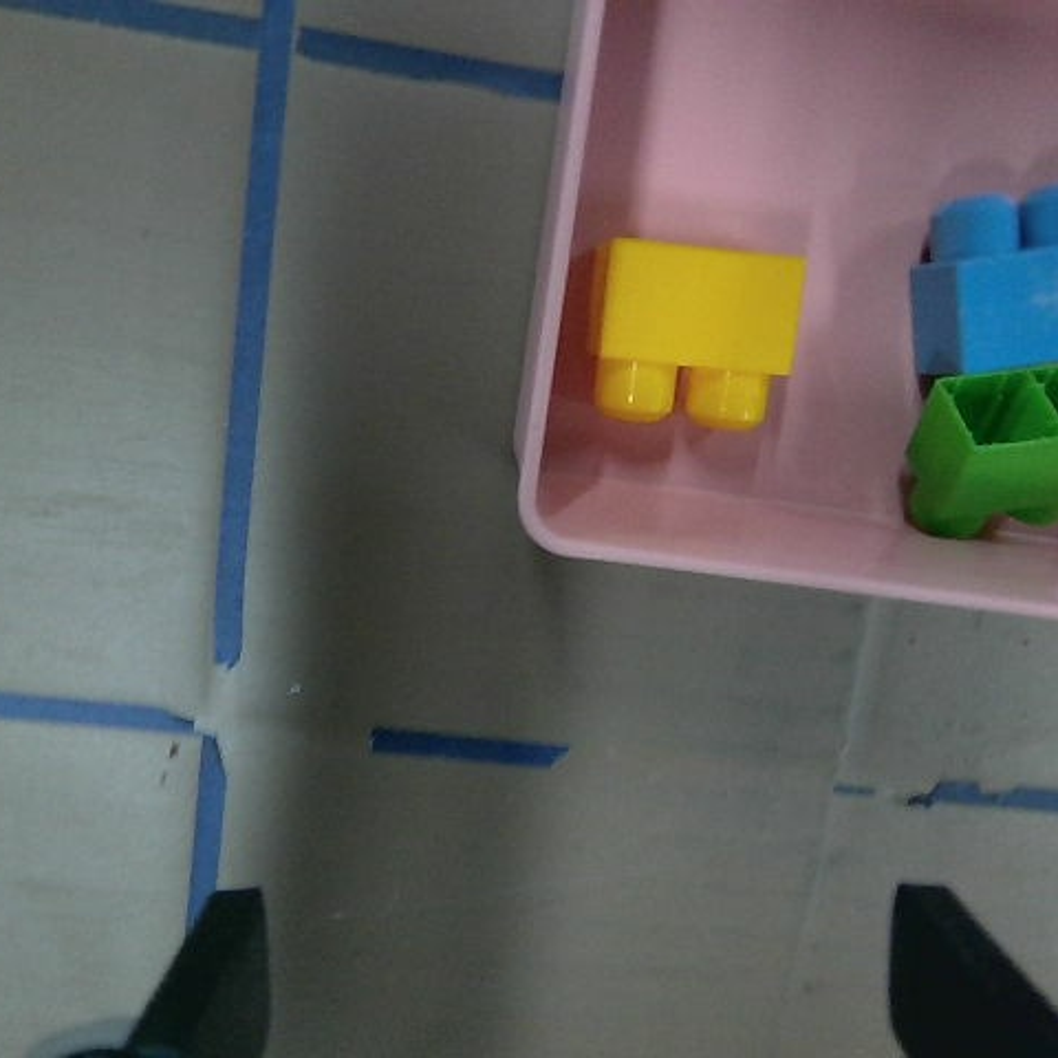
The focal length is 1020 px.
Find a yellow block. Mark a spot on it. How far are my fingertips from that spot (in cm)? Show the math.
Where the fingertips would meet: at (583, 899), depth ≈ 16.0 cm
Yellow block: at (677, 307), depth ≈ 32.6 cm
Ahead = object depth - fingertip depth = 32.6 - 16.0 = 16.6 cm
Right of the fingertips ≈ 4.3 cm
Down from the fingertips ≈ -13.0 cm
Straight-line distance = √(ahead² + right² + down²) = √(16.6² + 4.3² + (-13.0)²) = 21.5 cm
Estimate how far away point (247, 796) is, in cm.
37.9
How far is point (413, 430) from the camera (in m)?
0.36
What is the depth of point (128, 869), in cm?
38.0
